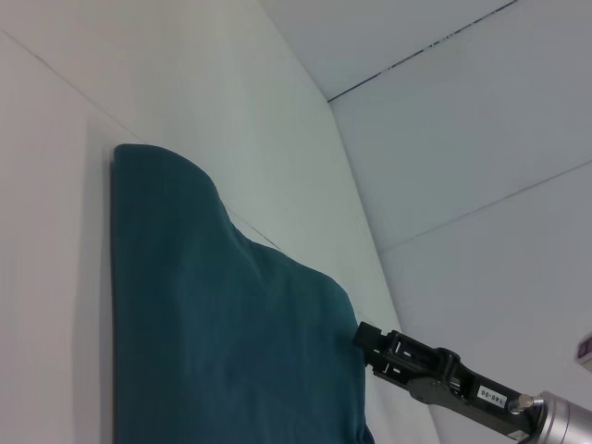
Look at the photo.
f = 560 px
Prompt: From this vantage point, how far off is the spot at (571, 296)? [cm] Reply in plain English.
Response: It's 85.4 cm away.

Prompt: What's the depth to the spot at (418, 79)? [cm] Reply in plain English.
Response: Approximately 111.4 cm.

Prompt: Kindly provide the distance between the spot at (427, 413) and the spot at (418, 79). [cm] Reply in plain English.
Response: About 62.7 cm apart.

